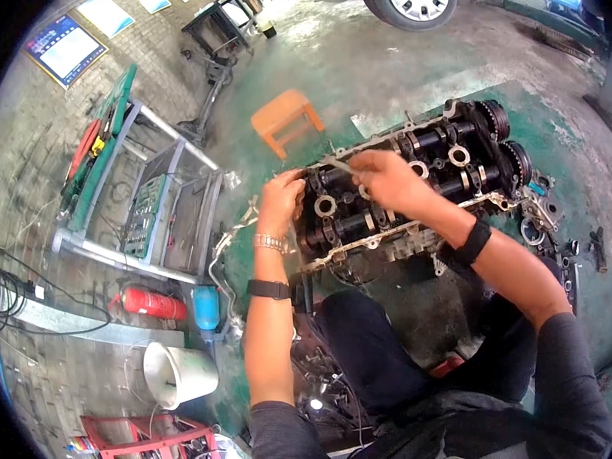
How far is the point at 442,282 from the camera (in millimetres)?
728

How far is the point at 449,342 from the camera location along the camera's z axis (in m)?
0.63

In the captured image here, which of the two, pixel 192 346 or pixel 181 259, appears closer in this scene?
pixel 192 346

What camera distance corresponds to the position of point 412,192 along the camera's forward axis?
9.39 inches

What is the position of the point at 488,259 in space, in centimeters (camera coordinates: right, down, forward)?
(20.2, 3.3, 20.4)

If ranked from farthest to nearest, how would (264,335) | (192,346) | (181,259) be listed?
(181,259) > (192,346) > (264,335)

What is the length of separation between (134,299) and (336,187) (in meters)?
1.13

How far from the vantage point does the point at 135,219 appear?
3.071 feet

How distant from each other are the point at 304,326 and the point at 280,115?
100.7 centimetres

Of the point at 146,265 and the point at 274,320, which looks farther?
the point at 146,265

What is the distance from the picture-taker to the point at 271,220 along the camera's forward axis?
0.36 meters

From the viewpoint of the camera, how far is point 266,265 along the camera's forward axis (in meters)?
0.34

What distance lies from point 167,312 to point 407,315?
1.11 metres

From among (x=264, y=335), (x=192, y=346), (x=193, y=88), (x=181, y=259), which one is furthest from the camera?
(x=193, y=88)

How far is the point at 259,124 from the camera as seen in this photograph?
44.23 inches

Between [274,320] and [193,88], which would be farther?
[193,88]

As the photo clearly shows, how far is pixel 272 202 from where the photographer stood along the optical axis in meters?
0.36

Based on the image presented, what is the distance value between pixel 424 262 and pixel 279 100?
109.2 centimetres

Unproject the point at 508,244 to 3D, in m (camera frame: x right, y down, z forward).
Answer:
(0.227, 0.016, 0.192)

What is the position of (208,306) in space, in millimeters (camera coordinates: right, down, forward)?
(-493, 380, 1058)

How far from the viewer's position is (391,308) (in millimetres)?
789

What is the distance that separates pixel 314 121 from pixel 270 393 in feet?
3.95

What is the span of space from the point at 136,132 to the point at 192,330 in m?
1.48
